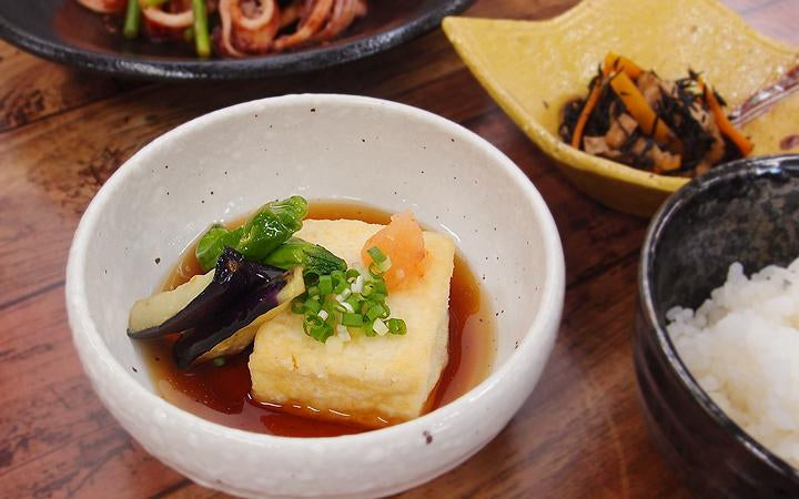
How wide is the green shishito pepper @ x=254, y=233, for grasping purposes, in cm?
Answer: around 1.2 centimetres
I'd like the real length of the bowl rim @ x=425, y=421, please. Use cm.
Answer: around 13.3 centimetres
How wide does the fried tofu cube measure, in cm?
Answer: around 6.0 centimetres
